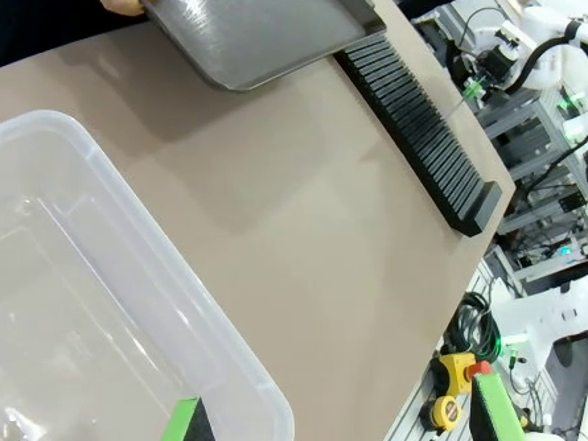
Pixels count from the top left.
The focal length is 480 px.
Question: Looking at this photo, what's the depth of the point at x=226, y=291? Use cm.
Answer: 48.9 centimeters

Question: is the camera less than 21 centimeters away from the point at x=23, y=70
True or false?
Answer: false

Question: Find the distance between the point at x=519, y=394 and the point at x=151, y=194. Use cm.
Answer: 96.8 centimeters

